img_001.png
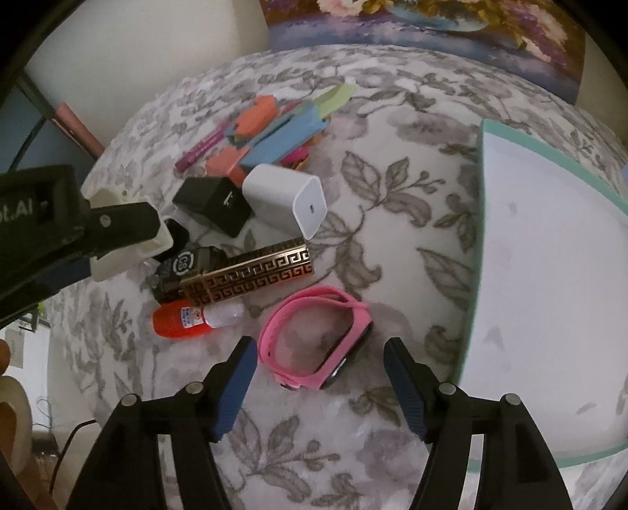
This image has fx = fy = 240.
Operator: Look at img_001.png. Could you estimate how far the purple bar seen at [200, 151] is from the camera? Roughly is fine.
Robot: 22 cm, roughly.
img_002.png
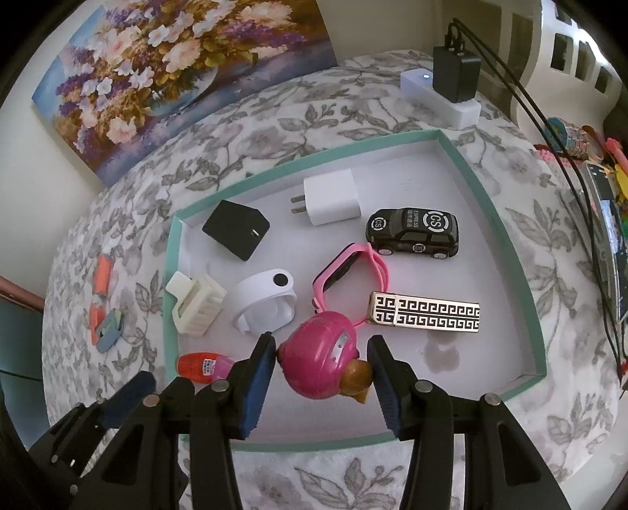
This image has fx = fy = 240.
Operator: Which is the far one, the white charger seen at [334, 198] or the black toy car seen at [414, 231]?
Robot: I'd go with the white charger.
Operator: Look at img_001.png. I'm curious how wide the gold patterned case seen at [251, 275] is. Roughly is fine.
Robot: roughly 2 cm
